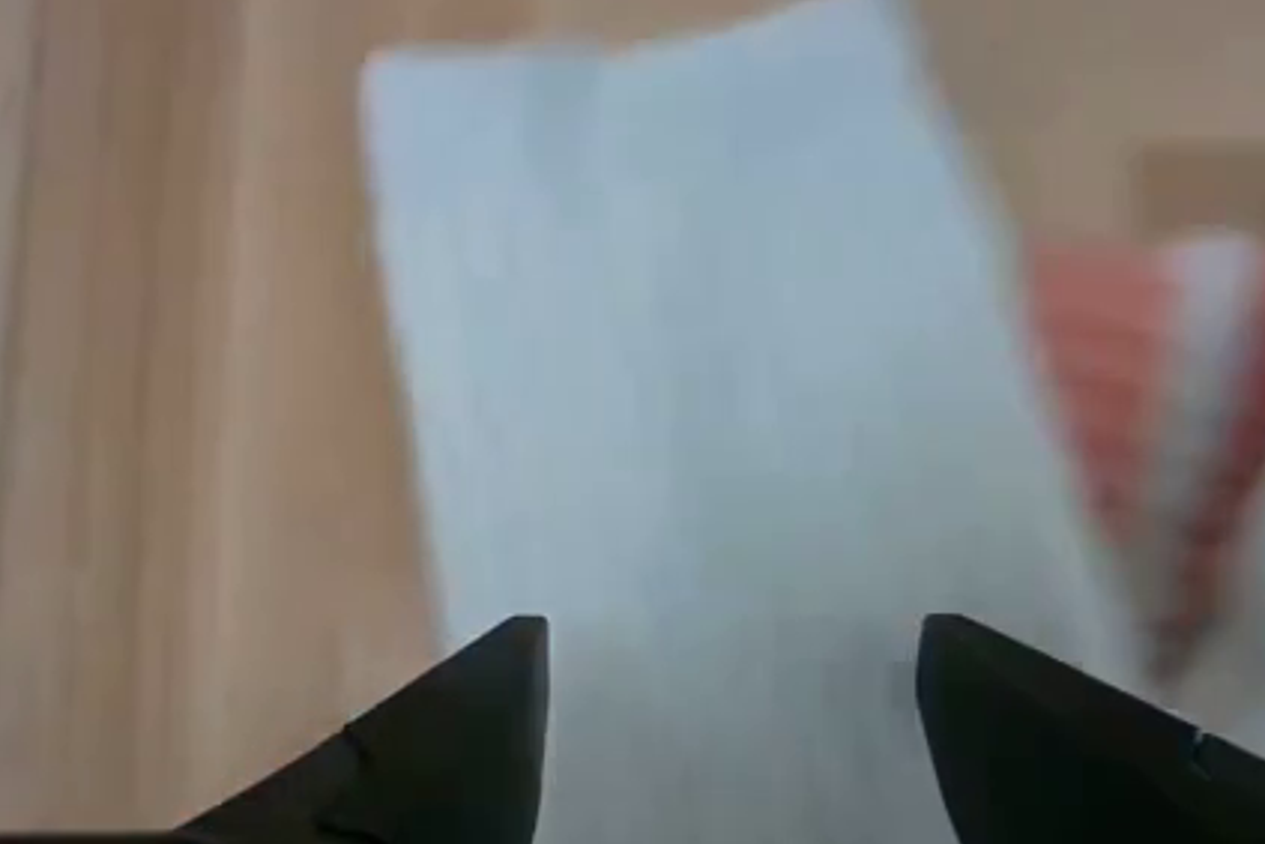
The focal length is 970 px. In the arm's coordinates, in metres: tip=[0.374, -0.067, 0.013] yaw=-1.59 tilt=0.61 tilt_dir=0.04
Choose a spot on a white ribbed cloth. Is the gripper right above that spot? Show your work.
White ribbed cloth: at (713, 633)
Going straight down, the gripper lands at: (742, 674)
Gap right in the image ≈ -0.004 m
Gap up in the image ≈ 0.006 m
Image right, in the arm's axes = (cos(yaw), sin(yaw)) = (cos(-1.59), sin(-1.59)) = (-0.019, -1.000)
Image up, in the arm's axes = (-sin(yaw), cos(yaw)) = (1.000, -0.019)
Move = gap right × image right + gap up × image up = -0.004 × (-0.019, -1.000) + 0.006 × (1.000, -0.019) = (0.006, 0.004) m
Goal = tip + move = (0.374, -0.067) + (0.006, 0.004) = (0.380, -0.063) m
Distance to move = √(0.006² + 0.004²) = 0.007 m
Lined up (within 0.02 m)? 0.007 < 0.02, so yes
